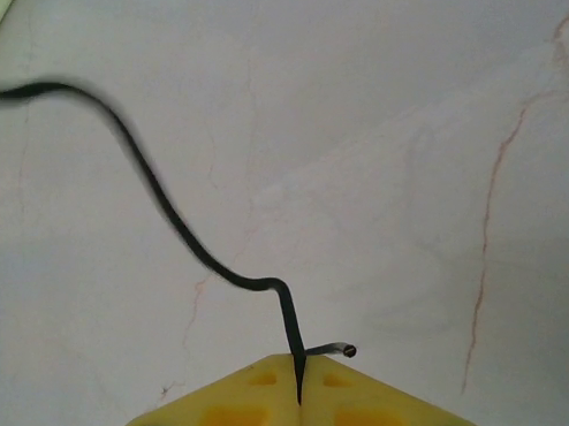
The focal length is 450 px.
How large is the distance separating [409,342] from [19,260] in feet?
0.866

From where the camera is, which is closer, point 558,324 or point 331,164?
point 558,324

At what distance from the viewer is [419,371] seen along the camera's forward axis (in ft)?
0.393

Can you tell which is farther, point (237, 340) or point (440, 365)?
point (237, 340)

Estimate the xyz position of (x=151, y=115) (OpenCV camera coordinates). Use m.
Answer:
(-0.054, -0.039, 0.184)

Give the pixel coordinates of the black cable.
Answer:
(173,218)

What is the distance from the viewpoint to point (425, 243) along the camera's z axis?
4.54 inches

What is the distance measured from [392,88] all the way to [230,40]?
0.063 m

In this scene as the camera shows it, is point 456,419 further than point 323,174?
No

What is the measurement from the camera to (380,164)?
0.121m

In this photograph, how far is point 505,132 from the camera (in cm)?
10.0

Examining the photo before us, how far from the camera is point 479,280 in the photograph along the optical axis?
0.352 feet

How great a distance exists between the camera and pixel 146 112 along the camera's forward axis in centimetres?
18.6

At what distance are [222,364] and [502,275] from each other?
0.109 m

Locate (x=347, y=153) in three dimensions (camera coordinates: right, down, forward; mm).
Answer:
(18, -17, 127)

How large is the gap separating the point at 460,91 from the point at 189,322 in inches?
5.20

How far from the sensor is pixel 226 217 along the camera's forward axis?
0.162m

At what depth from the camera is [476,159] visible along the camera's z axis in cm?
10.5
